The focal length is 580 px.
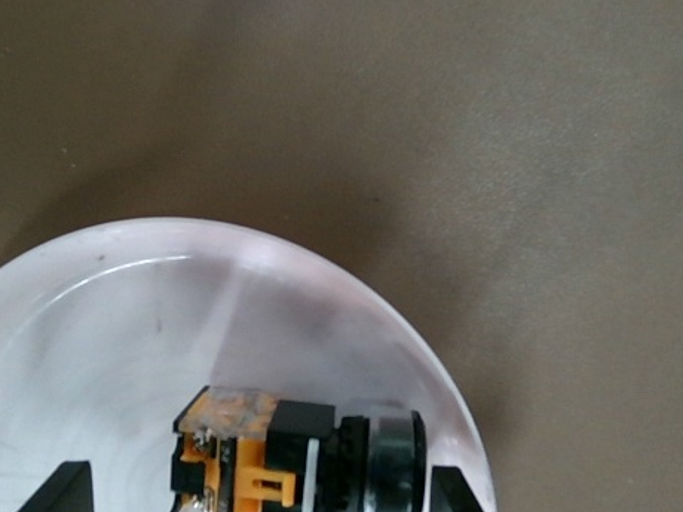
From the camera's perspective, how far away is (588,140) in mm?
175

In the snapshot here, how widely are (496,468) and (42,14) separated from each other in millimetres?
206

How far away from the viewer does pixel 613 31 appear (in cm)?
17.2

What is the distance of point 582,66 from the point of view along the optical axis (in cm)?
17.3

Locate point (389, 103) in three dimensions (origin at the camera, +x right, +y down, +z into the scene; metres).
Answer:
(0.014, -0.046, 0.176)

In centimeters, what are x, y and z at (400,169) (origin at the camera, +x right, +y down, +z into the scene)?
(1.8, -2.6, 17.8)

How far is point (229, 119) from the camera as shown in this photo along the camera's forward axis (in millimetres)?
179

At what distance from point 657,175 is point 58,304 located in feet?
0.62

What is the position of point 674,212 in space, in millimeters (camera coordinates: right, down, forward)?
(98, -13, 175)

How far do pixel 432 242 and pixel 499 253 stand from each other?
0.02 metres

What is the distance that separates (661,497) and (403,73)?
0.15 meters

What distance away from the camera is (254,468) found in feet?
0.48

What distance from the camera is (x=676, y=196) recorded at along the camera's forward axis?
175mm

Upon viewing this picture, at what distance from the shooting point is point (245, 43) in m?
0.18

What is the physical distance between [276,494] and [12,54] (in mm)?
160

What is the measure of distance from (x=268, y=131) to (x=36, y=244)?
0.09 meters

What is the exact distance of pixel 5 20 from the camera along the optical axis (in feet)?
0.59

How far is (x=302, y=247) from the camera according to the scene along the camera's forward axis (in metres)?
0.18
